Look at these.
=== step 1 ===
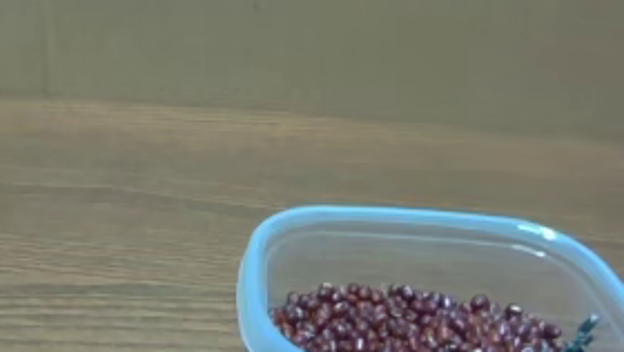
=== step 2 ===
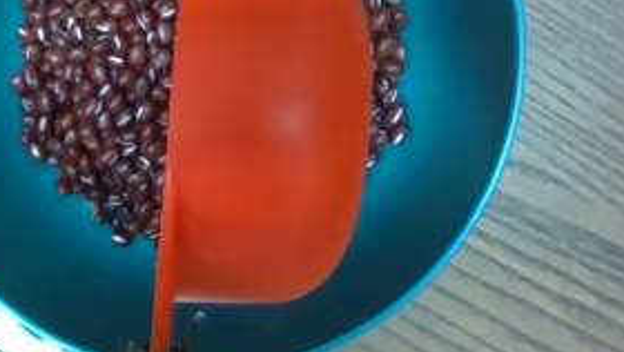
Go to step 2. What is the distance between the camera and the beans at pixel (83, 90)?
Roughly 226 mm from the viewpoint.

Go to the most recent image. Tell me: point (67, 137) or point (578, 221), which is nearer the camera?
Pretty sure it's point (67, 137).

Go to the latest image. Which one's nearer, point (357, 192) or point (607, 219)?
Point (357, 192) is nearer the lens.

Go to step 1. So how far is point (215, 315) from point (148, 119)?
About 249 mm, straight-line.

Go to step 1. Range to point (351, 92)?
The camera is 628 mm from point (351, 92).

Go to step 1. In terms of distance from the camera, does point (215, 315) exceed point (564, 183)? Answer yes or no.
no

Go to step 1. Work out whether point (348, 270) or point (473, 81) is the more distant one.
The farther one is point (473, 81).

